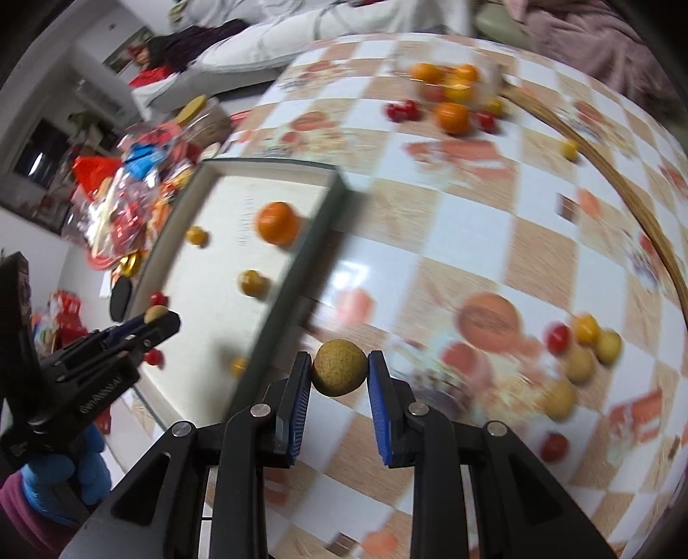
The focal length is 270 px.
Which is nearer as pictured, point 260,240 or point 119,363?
point 119,363

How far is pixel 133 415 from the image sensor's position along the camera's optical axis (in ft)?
0.849

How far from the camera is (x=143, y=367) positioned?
26.9 centimetres

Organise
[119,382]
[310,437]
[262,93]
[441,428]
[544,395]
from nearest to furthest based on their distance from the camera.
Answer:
1. [441,428]
2. [119,382]
3. [544,395]
4. [310,437]
5. [262,93]

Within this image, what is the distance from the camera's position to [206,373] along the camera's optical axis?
0.230 meters

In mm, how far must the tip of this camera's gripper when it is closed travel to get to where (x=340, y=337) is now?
71

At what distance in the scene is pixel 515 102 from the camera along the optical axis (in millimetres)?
194

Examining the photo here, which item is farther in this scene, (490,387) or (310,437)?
(310,437)

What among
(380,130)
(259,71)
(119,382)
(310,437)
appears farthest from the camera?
(259,71)

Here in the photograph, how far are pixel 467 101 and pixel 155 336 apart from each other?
13.89 inches

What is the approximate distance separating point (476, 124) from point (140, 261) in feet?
2.457

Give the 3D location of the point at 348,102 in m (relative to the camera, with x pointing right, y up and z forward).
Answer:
(0.014, 0.241, 0.270)

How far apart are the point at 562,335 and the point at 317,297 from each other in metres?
0.192

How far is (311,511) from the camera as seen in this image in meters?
0.167

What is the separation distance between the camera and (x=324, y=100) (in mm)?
286

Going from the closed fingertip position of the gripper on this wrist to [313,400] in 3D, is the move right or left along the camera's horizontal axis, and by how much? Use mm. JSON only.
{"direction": "left", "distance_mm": 20}

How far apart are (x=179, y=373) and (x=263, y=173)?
0.240 metres

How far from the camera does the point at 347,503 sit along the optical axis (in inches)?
6.37

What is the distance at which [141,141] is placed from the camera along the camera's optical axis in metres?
0.556

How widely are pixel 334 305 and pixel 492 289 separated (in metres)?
0.123

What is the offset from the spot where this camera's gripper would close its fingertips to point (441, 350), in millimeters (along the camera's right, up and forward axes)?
(72, -4, 44)

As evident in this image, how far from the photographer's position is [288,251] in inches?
9.14

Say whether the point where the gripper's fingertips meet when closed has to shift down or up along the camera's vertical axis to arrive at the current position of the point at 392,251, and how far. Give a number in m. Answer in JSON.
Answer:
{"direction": "up", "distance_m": 0.069}

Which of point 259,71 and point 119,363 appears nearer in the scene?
point 119,363

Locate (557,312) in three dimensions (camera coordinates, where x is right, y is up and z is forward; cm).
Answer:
(16.6, -1.4, 14.8)

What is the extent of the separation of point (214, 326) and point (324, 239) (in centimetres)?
13.5

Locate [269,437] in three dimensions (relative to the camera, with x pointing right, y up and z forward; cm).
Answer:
(-2.0, -4.3, 6.9)
